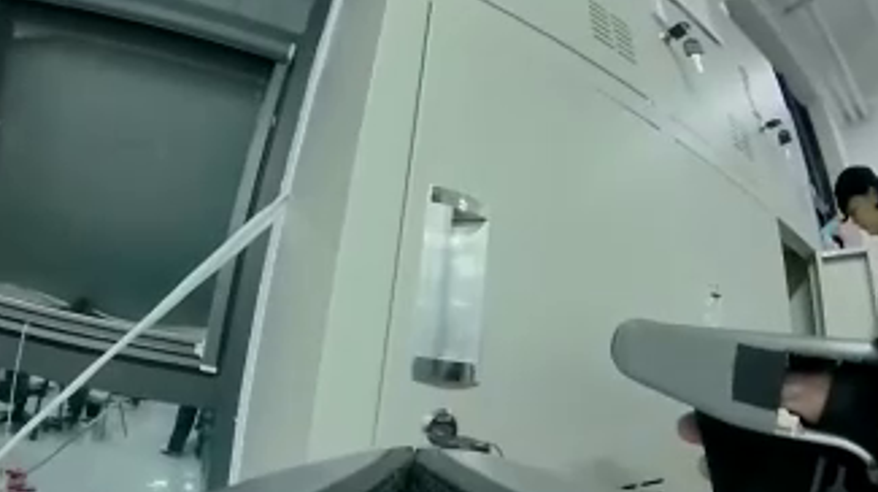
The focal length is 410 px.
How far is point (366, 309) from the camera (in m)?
0.194
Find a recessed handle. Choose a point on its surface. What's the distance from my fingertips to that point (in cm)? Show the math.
Where the fingertips would meet: pixel (443, 434), depth ≈ 11.0 cm
Recessed handle: pixel (455, 290), depth ≈ 21.9 cm
Forward = object depth − fingertip depth = 21.9 − 11.0 = 10.9 cm
Right of the fingertips ≈ 1.3 cm
Down from the fingertips ≈ -3.0 cm
Total distance = √(forward² + right² + down²) = √(10.9² + 1.3² + (-3.0)²) = 11.4 cm
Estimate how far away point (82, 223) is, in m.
0.784
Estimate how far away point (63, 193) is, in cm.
78.1
